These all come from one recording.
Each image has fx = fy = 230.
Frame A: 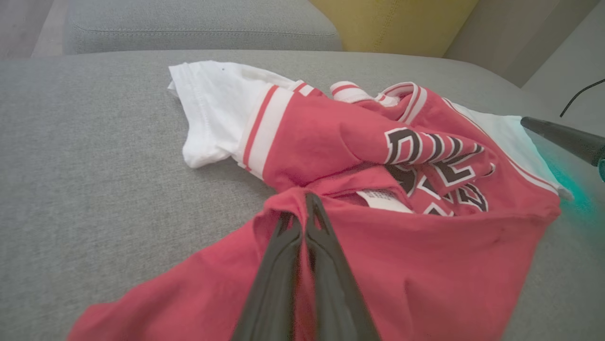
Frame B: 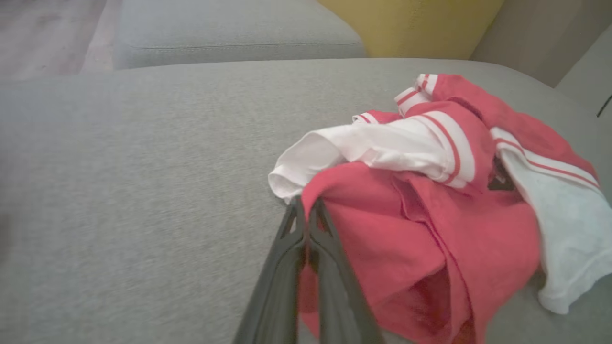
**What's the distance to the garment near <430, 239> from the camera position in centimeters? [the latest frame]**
11.3 cm.

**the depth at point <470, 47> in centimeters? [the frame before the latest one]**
63.0 cm.

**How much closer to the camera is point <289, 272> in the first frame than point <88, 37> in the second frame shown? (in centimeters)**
102.5 cm.

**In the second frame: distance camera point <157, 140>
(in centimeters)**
18.7 cm.

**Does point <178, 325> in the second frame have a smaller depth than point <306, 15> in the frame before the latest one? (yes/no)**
Yes.

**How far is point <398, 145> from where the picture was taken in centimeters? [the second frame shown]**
12.7 cm.

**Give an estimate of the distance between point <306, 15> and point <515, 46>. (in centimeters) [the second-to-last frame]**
53.2 cm.

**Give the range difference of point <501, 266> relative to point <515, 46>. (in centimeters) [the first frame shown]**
-41.0 cm.

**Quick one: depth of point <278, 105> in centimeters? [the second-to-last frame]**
13.5 cm.

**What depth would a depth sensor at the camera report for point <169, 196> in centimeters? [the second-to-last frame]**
13.9 cm.

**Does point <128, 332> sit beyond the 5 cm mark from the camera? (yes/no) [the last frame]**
Yes.

